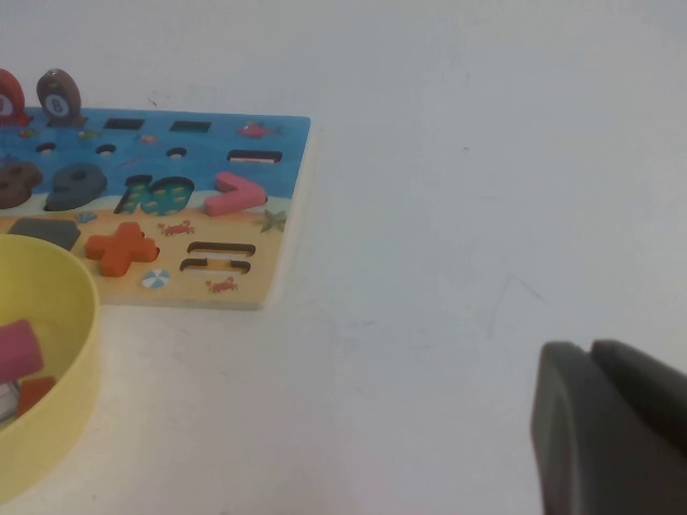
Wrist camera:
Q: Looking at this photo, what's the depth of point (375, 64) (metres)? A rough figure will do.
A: Maybe 0.51 metres.
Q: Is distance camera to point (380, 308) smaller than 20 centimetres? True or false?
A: false
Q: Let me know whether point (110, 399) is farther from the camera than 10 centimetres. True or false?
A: true
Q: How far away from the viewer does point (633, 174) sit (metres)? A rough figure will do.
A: Roughly 0.39 metres.
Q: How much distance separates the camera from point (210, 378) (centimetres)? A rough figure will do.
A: About 29 centimetres.
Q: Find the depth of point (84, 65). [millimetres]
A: The depth is 543 millimetres.
